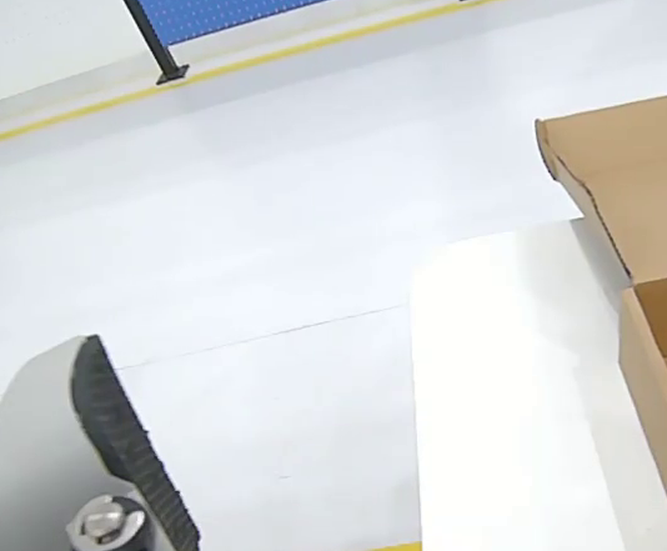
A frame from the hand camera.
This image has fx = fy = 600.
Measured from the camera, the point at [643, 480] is 1.0 feet away.
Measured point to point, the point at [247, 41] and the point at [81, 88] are 2.9 feet apart.
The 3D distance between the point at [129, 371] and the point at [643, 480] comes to 4.9 feet.
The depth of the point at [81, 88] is 10.8 feet.
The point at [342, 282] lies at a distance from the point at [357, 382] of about 1.2 feet.
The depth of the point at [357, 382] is 4.4 feet.
